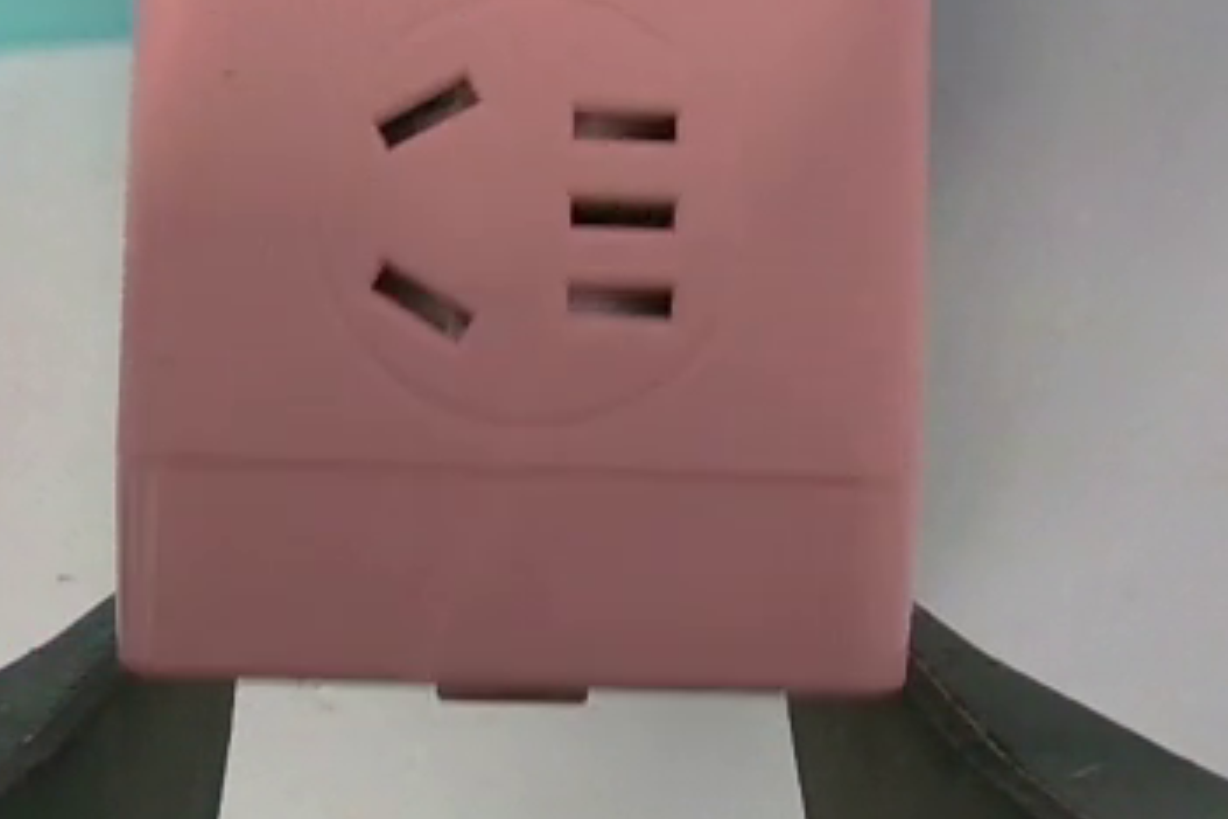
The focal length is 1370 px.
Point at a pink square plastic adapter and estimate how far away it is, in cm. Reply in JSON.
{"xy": [523, 316], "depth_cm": 9.6}
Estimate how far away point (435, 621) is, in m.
0.097
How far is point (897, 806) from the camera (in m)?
0.104
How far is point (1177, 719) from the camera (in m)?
0.185
